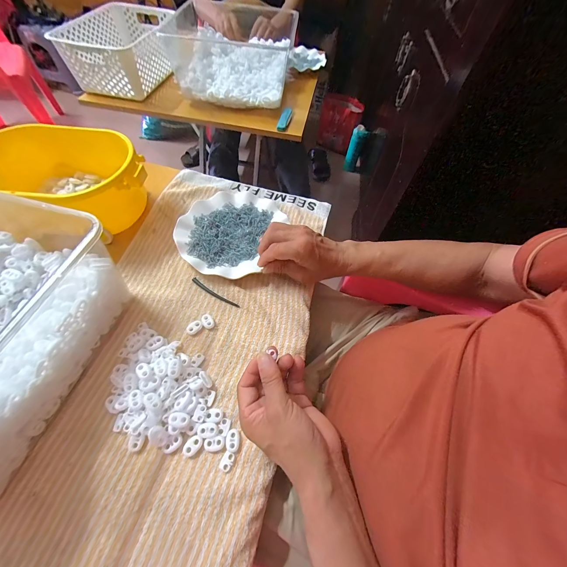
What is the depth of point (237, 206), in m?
0.425
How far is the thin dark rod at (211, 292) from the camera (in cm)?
38.4
